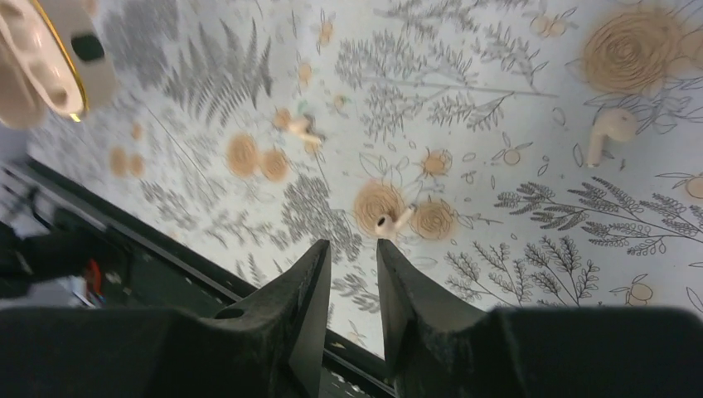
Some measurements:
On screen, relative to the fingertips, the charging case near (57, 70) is higher.
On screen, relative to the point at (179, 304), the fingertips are higher.
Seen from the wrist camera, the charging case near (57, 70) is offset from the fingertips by 12.8cm left.
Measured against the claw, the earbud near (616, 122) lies right.
